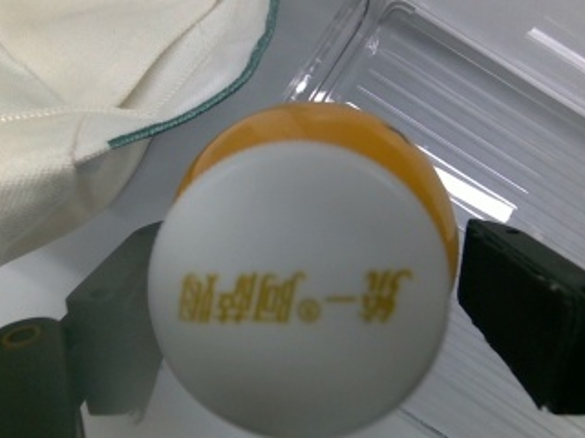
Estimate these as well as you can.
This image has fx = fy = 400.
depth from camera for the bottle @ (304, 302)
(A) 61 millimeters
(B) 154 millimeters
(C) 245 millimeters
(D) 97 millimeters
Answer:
A
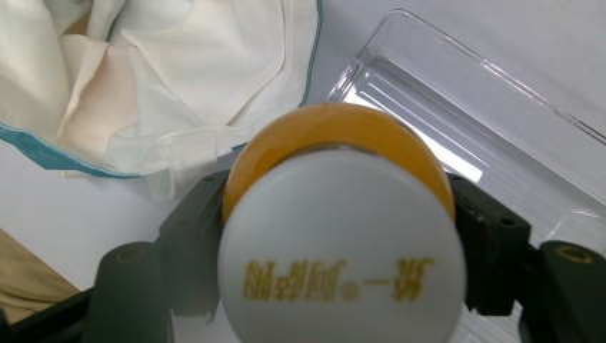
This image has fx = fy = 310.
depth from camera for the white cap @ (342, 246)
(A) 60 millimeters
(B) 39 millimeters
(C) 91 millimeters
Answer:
A
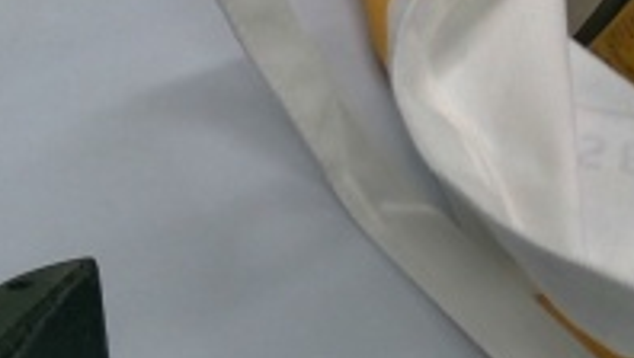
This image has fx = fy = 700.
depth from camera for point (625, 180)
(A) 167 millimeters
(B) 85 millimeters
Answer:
A
